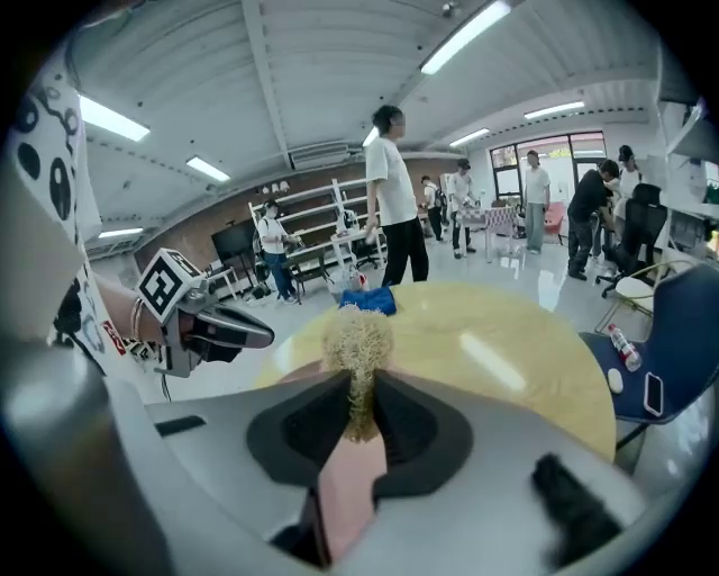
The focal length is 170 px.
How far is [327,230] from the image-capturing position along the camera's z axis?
4.182 m

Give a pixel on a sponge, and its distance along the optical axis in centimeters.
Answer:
(356, 332), 11.7 centimeters

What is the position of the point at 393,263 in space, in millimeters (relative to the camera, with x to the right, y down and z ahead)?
(241, -186, 1308)

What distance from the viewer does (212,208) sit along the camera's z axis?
3350 mm

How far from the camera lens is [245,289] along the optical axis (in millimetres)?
3895

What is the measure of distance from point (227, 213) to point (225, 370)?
404.5 cm

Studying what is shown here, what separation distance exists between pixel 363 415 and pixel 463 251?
3.257 meters

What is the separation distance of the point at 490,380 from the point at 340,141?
461.3 centimetres

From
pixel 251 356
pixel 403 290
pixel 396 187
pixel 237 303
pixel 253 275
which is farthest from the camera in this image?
pixel 253 275

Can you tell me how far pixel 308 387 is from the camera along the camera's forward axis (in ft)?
0.262

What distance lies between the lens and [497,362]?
0.196 metres

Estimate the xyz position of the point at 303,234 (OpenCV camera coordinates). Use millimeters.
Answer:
(-1499, -1340, 4038)

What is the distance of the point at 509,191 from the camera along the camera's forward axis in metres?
3.942

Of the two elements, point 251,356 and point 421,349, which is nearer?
point 421,349

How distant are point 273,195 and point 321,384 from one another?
4533 mm

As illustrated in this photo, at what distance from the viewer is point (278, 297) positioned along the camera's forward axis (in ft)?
9.800

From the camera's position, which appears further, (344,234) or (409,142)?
(409,142)

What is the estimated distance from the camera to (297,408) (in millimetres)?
63
